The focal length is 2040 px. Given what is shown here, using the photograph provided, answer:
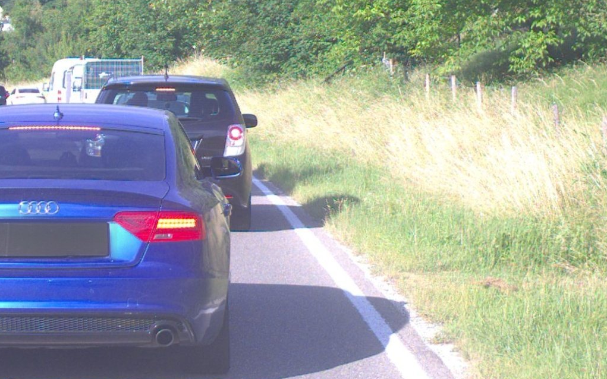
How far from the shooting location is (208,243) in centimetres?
963

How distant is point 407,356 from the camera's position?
1152cm

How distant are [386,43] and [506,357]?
49984mm

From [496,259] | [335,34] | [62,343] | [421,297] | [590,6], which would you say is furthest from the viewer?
[335,34]

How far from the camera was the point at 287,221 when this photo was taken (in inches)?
893

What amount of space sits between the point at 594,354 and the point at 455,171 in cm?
1475

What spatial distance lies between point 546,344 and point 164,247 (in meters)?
2.64

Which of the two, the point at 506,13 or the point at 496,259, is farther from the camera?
the point at 506,13

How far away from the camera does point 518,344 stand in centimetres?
1137

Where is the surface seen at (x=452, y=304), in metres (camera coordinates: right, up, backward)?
(1.00, -0.77, -13.85)

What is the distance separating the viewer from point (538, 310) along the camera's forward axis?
12592 mm

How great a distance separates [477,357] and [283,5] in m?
61.0

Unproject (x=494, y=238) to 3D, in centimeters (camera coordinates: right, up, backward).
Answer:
(163, -42, -1746)

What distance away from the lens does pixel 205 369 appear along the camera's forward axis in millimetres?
10112

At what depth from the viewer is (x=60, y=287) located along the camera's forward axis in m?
9.26

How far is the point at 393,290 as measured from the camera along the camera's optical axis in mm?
15214

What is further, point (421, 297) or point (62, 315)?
point (421, 297)

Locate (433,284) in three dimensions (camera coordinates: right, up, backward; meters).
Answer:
(0.96, -0.70, -15.20)

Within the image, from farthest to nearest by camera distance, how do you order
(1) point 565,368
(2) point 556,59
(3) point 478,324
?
(2) point 556,59, (3) point 478,324, (1) point 565,368

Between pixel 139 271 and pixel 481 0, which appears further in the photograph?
pixel 481 0

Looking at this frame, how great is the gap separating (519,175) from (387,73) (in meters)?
34.7

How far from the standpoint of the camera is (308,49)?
73218 mm

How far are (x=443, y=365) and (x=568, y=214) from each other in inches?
289
